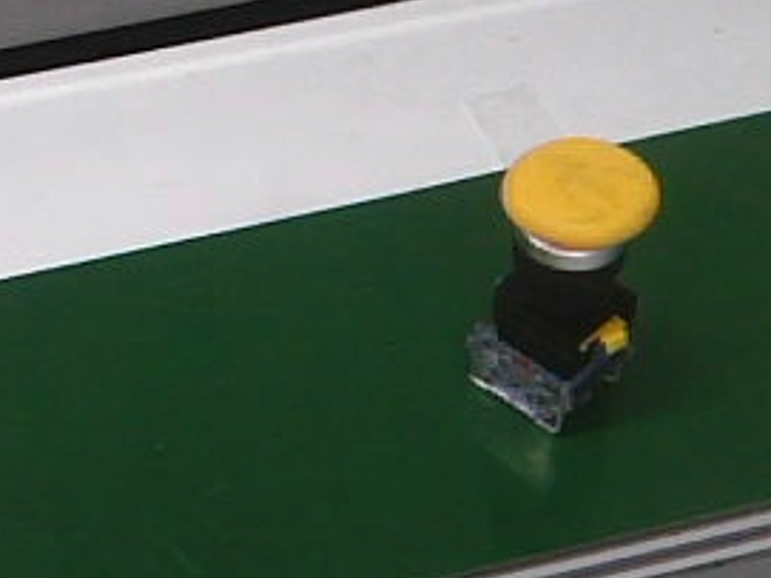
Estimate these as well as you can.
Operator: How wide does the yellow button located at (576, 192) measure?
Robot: 3.8 cm
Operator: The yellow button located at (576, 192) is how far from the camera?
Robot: 35.0 cm
